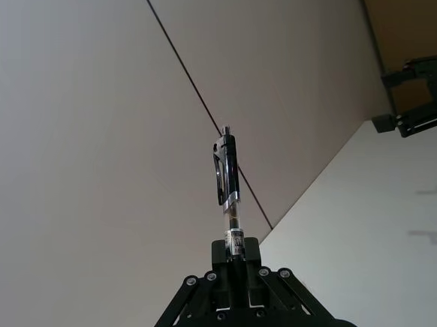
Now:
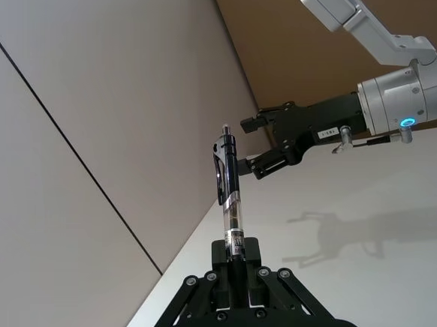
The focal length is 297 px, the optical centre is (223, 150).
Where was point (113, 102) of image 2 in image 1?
[236, 57]
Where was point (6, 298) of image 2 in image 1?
[150, 224]
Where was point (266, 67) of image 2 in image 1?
[400, 19]
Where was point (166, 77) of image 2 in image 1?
[287, 32]
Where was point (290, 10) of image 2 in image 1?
out of view
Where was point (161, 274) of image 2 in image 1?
[271, 228]
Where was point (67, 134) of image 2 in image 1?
[198, 87]
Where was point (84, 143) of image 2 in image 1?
[211, 97]
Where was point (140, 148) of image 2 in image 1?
[259, 104]
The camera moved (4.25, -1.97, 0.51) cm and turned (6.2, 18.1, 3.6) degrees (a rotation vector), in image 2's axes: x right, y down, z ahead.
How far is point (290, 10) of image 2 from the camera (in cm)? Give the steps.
Same point in image 1: out of view, so can't triangulate
Depth ≈ 69.7 cm
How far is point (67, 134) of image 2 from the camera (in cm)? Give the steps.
Same point in image 1: (198, 87)
Lens distortion: small
With the camera's turn undone = (198, 87) rotated by (-6.2, -18.1, -3.6) degrees = (96, 121)
Disparity in x = 96 - 67 = 29 px
Pixels from centre = 96 - 223 = -127 px
Depth = (focal length × move right - pixels from centre × move ahead) / disparity = (297 × 4.25 - (-127) × 0.51) / 29 = (1262.25 - (-64.77)) / 29 = 1327.02 / 29 = 45.8 cm
